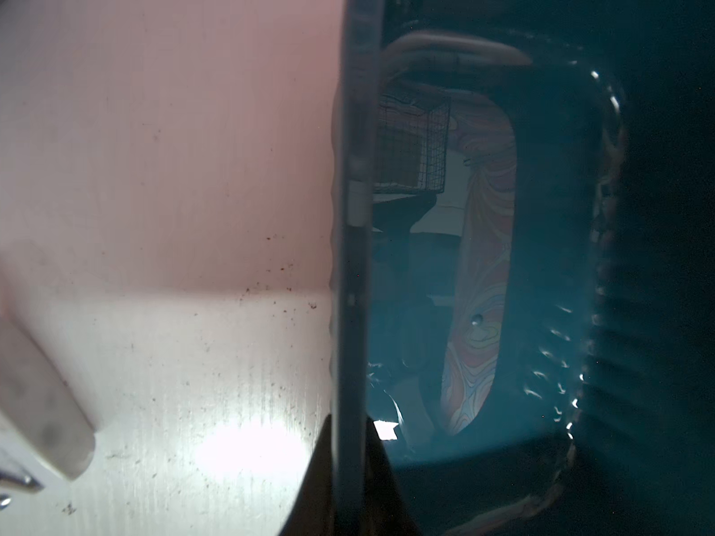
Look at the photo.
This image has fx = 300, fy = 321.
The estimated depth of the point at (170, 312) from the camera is 10.9 cm.
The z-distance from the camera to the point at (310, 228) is 12.3 cm.
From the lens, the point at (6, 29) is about 8.1 cm away.
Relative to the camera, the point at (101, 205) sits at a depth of 9.6 cm.
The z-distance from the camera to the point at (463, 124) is 13.8 cm.
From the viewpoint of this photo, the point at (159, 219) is 10.3 cm away.
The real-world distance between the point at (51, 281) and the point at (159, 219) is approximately 3.8 cm.
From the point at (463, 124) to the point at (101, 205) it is 14.6 cm.
